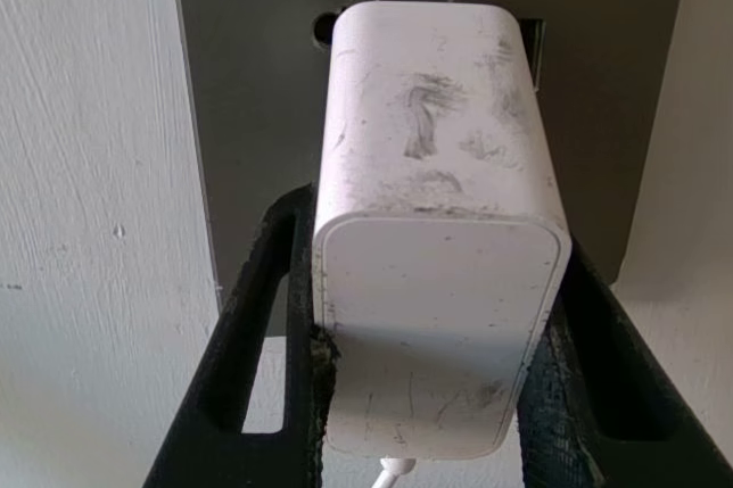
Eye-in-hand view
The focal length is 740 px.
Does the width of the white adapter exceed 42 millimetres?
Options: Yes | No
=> No
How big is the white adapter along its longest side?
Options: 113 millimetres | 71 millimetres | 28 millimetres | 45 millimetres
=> 71 millimetres
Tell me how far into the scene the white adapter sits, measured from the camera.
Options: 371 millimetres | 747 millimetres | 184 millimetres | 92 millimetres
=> 92 millimetres
